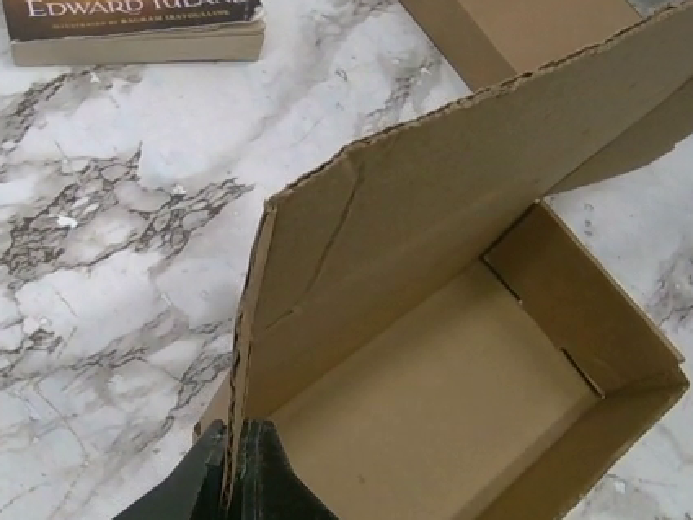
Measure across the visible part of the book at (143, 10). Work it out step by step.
Actual size ≈ 12.6 cm
Edge pixels: (4, 10), (261, 10)
Size in the image = 261 − 4 = 257 px
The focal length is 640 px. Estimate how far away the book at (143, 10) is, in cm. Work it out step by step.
Distance = focal length × actual size ÷ size in the image = 640 × 12.6 ÷ 257 = 31.4 cm
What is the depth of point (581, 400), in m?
0.312
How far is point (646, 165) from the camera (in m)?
0.407
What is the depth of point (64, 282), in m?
0.274
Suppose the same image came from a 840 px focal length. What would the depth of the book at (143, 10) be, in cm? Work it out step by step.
Distance = focal length × actual size ÷ size in the image = 840 × 12.6 ÷ 257 = 41.2 cm
